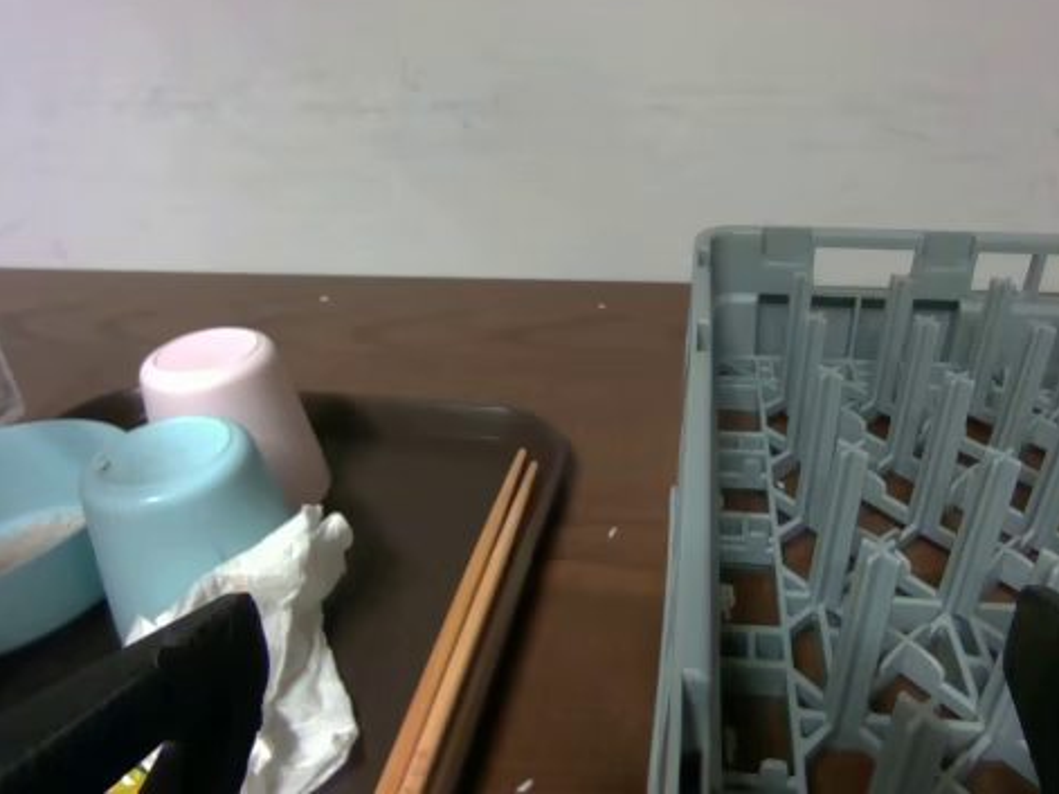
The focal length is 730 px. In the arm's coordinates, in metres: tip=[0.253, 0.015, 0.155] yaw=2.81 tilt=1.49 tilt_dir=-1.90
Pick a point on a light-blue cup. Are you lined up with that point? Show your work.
Light-blue cup: at (180, 491)
Where the gripper would land if lowered vertically: below the picture
Error right in the picture ≈ -0.156 m
Error up in the picture ≈ 0.129 m
Picture right, in the arm's axes = (cos(yaw), sin(yaw)) = (cos(2.81), sin(2.81)) = (-0.946, 0.326)
Picture up, in the arm's axes = (-sin(yaw), cos(yaw)) = (-0.326, -0.946)
Move = error right * picture right + error up * picture up = -0.156 * (-0.946, 0.326) + 0.129 * (-0.326, -0.946) = (0.106, -0.173) m
New position = tip + move = (0.253, 0.015) + (0.106, -0.173) = (0.359, -0.158) m
Distance to move = sqrt(0.106^2 + (-0.173)^2) = 0.203 m
Lined up (within 0.02 m)? 0.203 >= 0.02, so no
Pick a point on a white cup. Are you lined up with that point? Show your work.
White cup: at (216, 374)
Where the gripper would land if lowered vertically: below the picture
Error right in the picture ≈ -0.184 m
Error up in the picture ≈ 0.208 m
Picture right, in the arm's axes = (cos(yaw), sin(yaw)) = (cos(2.81), sin(2.81)) = (-0.946, 0.326)
Picture up, in the arm's axes = (-sin(yaw), cos(yaw)) = (-0.326, -0.946)
Move = error right * picture right + error up * picture up = -0.184 * (-0.946, 0.326) + 0.208 * (-0.326, -0.946) = (0.106, -0.257) m
New position = tip + move = (0.253, 0.015) + (0.106, -0.257) = (0.359, -0.242) m
Distance to move = sqrt(0.106^2 + (-0.257)^2) = 0.278 m
Lined up (within 0.02 m)? 0.278 >= 0.02, so no
